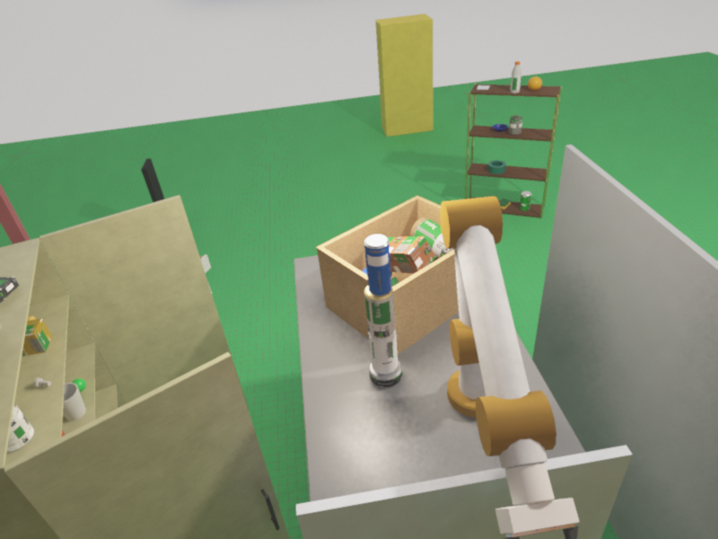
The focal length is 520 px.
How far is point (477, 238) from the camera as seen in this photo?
1044 mm

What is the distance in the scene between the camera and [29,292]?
1336mm

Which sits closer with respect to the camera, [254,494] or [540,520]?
[540,520]

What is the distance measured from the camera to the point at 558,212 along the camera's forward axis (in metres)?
1.838

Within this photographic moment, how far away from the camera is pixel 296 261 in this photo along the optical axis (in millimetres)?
1793

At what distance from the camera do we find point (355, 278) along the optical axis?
1351mm

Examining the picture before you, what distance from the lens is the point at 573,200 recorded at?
1723 mm

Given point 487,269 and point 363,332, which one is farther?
point 363,332

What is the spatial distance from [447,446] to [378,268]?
429 millimetres

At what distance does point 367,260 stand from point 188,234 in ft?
3.020

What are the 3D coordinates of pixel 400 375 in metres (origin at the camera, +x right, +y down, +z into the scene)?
(0.105, 0.266, 1.305)

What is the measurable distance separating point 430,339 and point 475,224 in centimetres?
47.2

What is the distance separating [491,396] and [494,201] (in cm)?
40.0

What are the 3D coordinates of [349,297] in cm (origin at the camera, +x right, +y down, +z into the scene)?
(-2.6, 7.8, 142.9)

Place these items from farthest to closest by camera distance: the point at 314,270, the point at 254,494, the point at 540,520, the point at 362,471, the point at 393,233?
the point at 314,270 → the point at 393,233 → the point at 254,494 → the point at 362,471 → the point at 540,520

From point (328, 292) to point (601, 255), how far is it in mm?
851

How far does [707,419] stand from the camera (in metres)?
1.236

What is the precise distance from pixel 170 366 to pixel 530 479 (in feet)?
5.116

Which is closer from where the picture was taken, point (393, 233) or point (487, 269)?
point (487, 269)

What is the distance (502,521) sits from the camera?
83.3 cm

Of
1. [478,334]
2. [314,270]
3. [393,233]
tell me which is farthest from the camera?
[314,270]

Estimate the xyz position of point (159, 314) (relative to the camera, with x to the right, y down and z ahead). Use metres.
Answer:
(-0.729, 0.165, 1.889)

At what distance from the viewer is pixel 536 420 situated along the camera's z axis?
33.95 inches
